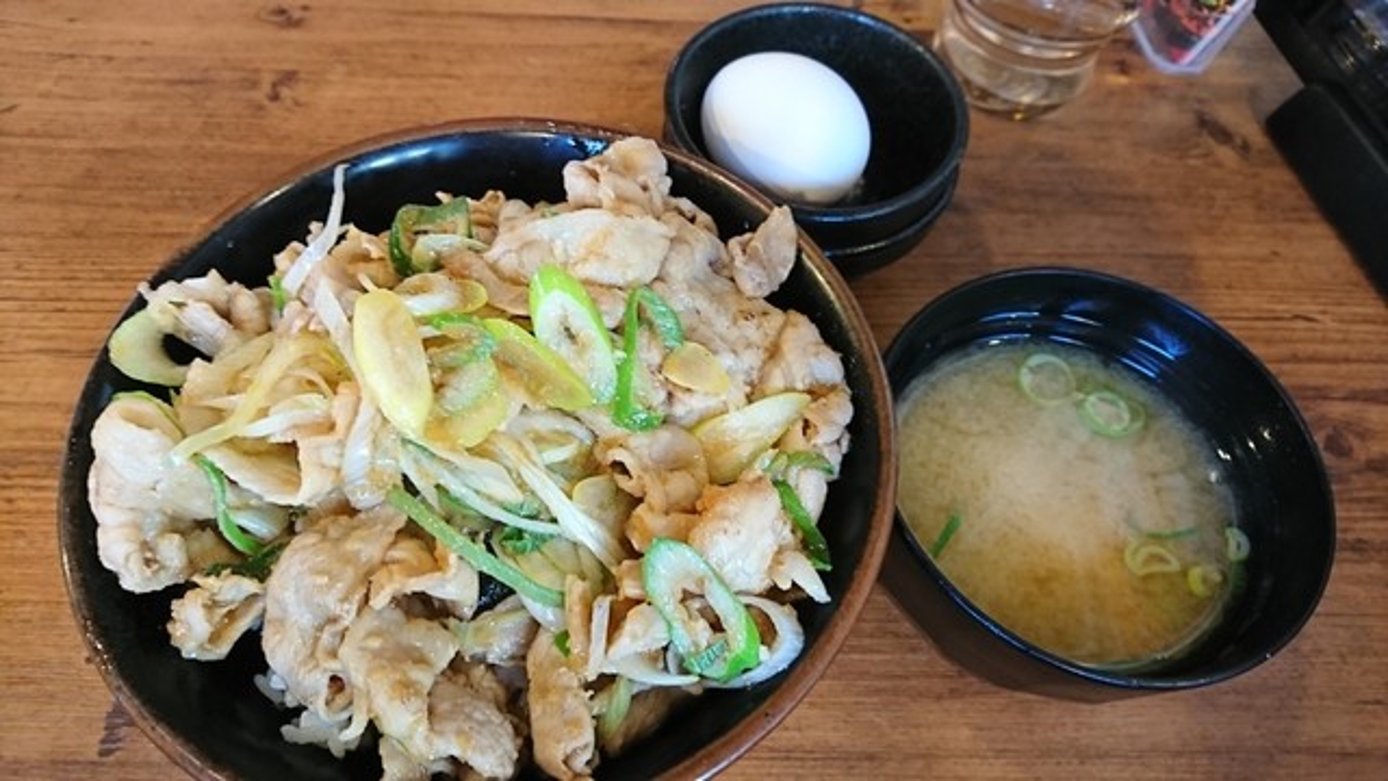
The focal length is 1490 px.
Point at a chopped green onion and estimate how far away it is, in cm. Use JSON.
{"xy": [471, 549], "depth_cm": 31.3}
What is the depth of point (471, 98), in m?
0.477
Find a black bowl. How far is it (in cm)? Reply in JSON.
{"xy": [1204, 404], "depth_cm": 42.1}
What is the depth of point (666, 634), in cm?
31.1
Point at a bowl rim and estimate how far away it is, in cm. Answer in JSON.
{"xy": [1057, 660], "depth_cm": 34.2}
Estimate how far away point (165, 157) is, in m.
0.449
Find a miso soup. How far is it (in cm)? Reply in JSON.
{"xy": [1068, 504], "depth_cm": 40.4}
